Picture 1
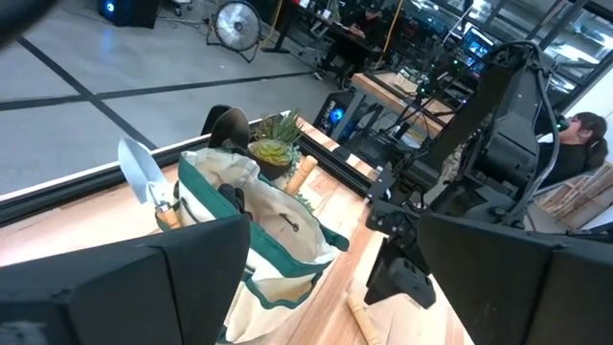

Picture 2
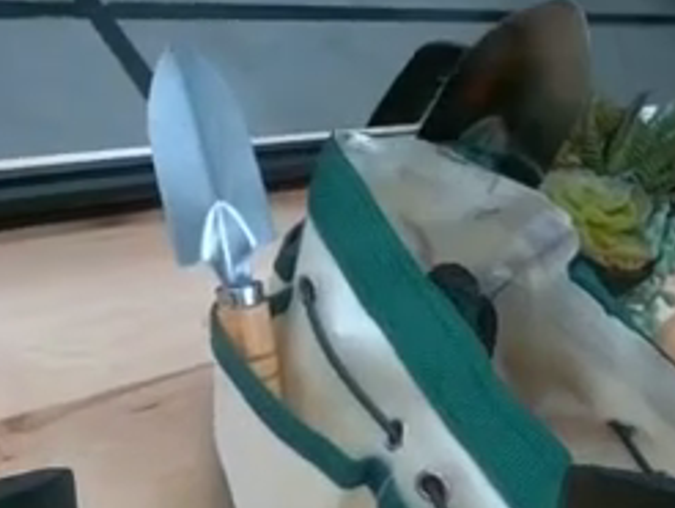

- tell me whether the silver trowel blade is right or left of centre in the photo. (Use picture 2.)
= left
